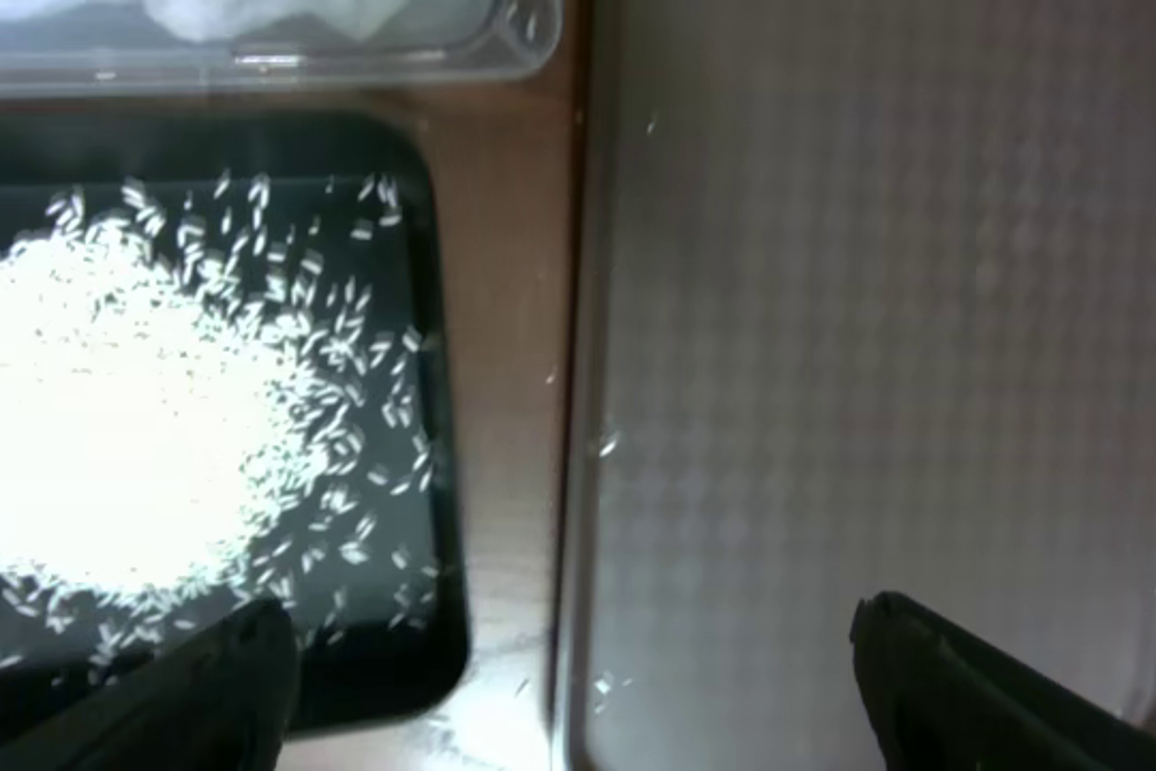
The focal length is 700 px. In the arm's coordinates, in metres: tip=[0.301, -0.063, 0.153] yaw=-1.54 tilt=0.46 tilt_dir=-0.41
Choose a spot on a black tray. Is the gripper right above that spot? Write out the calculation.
Black tray: pixel (5, 159)
Going straight down, the gripper lands at: (473, 460)
Error right in the picture ≈ -0.143 m
Error up in the picture ≈ 0.095 m
Picture right, in the arm's axes = (cos(yaw), sin(yaw)) = (cos(-1.54), sin(-1.54)) = (0.031, -1.000)
Picture up, in the arm's axes = (-sin(yaw), cos(yaw)) = (1.000, 0.031)
Move = error right · picture right + error up · picture up = -0.143 · (0.031, -1.000) + 0.095 · (1.000, 0.031) = (0.091, 0.146) m
Target = tip + move = (0.301, -0.063) + (0.091, 0.146) = (0.392, 0.083) m
Distance to move = √(0.091² + 0.146²) = 0.172 m
Lined up (within 0.02 m)? 0.172 ≥ 0.02, so no
